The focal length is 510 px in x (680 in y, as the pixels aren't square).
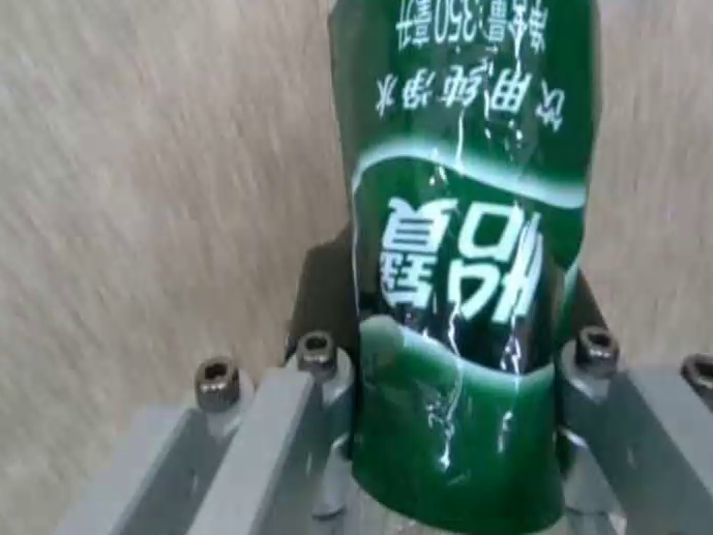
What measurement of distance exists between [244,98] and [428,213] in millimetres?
92

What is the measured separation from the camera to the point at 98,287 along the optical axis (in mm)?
153

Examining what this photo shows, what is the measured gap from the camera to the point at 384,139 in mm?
97

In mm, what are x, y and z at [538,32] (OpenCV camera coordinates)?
(33, -32, 89)

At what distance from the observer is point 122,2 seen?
162 mm

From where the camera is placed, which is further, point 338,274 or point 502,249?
point 338,274

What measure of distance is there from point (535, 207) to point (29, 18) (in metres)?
0.160

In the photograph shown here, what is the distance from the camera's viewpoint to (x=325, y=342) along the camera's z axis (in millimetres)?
96

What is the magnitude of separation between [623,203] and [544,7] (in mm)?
100

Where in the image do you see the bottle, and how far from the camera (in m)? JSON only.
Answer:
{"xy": [468, 235], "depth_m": 0.090}

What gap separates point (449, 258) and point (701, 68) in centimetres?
15.0

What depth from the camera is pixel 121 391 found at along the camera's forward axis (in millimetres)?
151

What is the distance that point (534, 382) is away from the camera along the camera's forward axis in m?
0.091

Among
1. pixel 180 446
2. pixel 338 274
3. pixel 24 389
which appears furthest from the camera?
pixel 24 389

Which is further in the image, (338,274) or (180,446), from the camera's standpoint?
(338,274)

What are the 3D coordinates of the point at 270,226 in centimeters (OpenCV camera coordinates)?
(-2.7, -1.0, 15.8)

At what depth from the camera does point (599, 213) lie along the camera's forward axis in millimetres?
168

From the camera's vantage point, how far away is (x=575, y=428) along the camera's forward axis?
3.66 inches
